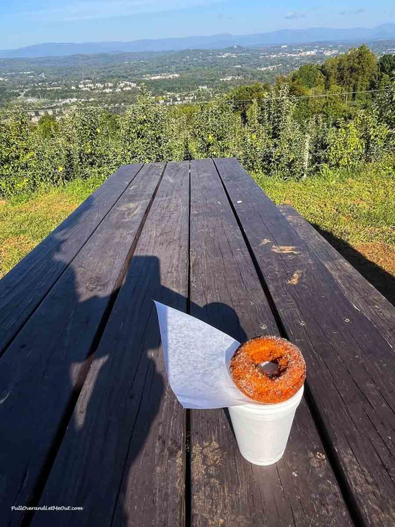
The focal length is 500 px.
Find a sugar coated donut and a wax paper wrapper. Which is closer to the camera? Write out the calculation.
Sugar coated donut: at (261, 378), depth: about 51.6 cm
Wax paper wrapper: at (198, 361), depth: about 59.1 cm
Depths: 51.6 < 59.1
Closer to the camera: sugar coated donut
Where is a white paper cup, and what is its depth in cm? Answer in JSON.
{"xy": [264, 429], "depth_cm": 55.1}
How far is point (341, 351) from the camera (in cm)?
77.8
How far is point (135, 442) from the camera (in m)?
0.64
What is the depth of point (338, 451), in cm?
60.9
